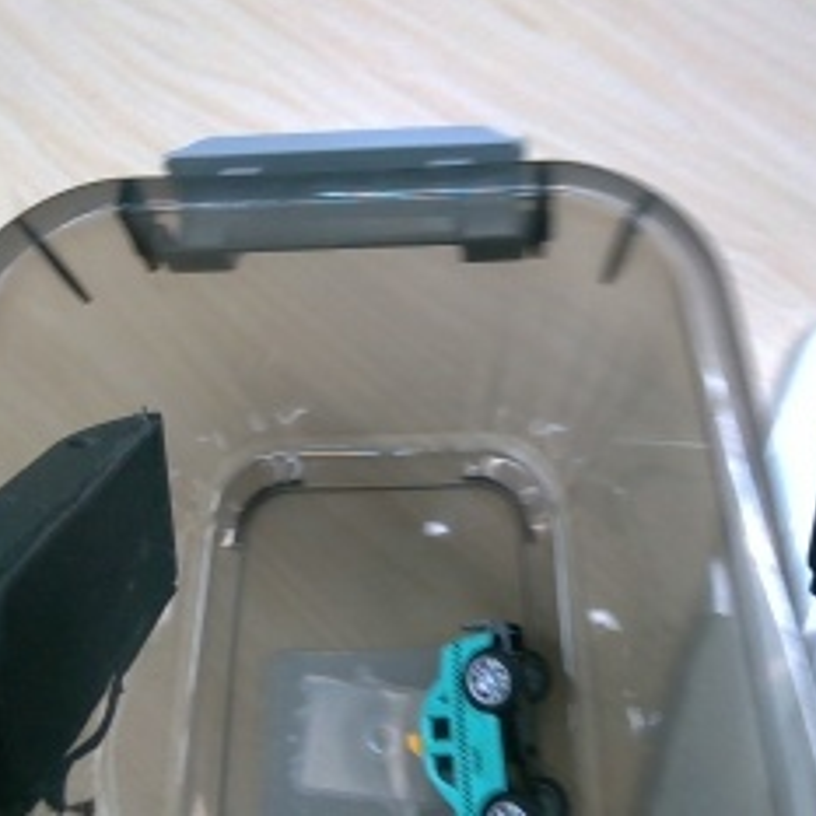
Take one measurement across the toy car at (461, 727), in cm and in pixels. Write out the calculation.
Physical size ≈ 3.3 cm
Edge pixels: (413, 735), (531, 717)
Apparent size = √((531 − 413)² + (735 − 717)²) = 119 px
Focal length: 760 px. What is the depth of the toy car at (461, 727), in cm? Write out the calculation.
Distance from the camera = focal length × physical size / apparent size = 760 × 3.3 / 119 = 21.1 cm
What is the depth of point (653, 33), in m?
0.362
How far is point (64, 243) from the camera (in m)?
0.172
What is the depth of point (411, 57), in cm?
36.1
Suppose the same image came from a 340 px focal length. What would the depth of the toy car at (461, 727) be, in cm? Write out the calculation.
Distance from the camera = focal length × physical size / apparent size = 340 × 3.3 / 119 = 9.4 cm
